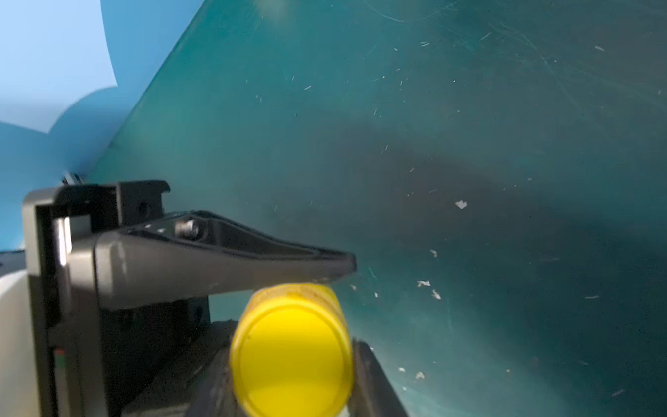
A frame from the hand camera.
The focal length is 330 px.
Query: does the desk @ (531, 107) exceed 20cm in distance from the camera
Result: yes
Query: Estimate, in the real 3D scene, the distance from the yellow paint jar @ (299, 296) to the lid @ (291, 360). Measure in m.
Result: 0.015m
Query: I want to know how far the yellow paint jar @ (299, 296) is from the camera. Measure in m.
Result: 0.092m
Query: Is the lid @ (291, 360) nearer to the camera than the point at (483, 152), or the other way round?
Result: the lid @ (291, 360)
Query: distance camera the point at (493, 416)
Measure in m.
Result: 0.218m
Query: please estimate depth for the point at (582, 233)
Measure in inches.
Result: 9.0in
